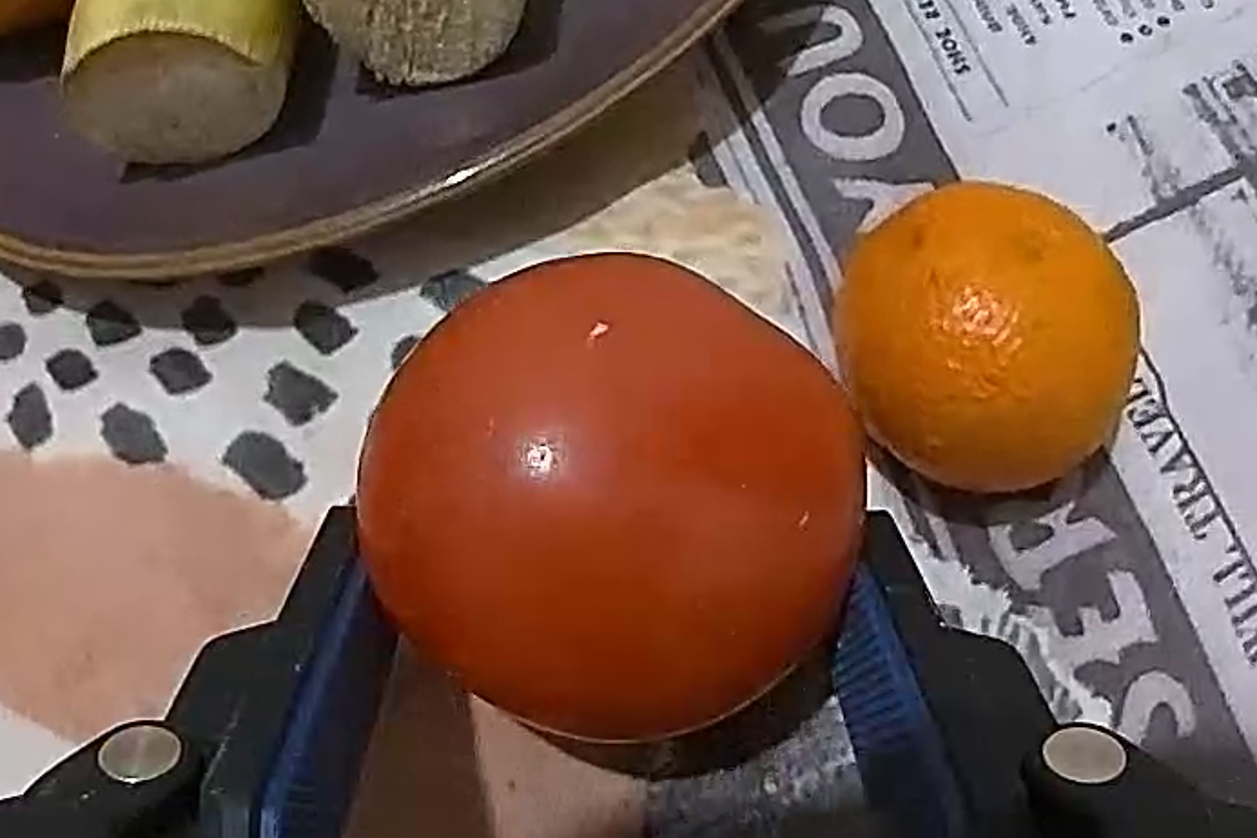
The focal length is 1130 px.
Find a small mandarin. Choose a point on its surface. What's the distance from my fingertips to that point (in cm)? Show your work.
Where the fingertips would meet: pixel (610, 579), depth ~ 12.9 cm
Small mandarin: pixel (989, 334), depth ~ 11.6 cm
Forward = object depth - fingertip depth = 11.6 - 12.9 = -1.3 cm
Right of the fingertips ~ 4.1 cm
Down from the fingertips ~ -2.9 cm
Distance = sqrt(forward**2 + right**2 + down**2) = sqrt((-1.3)**2 + 4.1**2 + (-2.9)**2) = 5.2 cm
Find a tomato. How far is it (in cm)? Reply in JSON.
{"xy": [612, 494], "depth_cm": 9.3}
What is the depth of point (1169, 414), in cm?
13.3
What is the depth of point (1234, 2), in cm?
16.3
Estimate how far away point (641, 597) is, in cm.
9.2
